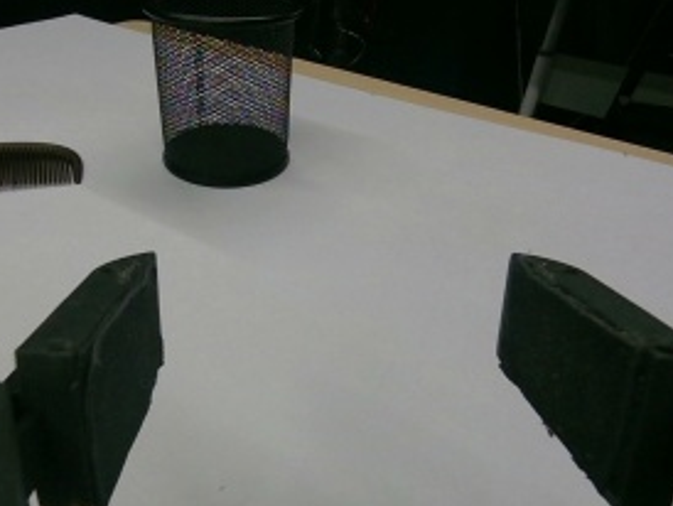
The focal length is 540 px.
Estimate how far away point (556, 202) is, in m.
0.326
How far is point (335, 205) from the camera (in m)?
0.315
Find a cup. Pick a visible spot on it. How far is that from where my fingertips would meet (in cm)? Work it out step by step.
Where the fingertips would meet: at (325, 295), depth ≈ 11.2 cm
Cup: at (222, 23), depth ≈ 26.7 cm
Forward = object depth - fingertip depth = 26.7 - 11.2 = 15.5 cm
Right of the fingertips ≈ -3.9 cm
Down from the fingertips ≈ -12.5 cm
Distance = √(forward² + right² + down²) = √(15.5² + (-3.9)² + (-12.5)²) = 20.3 cm
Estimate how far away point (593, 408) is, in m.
0.076
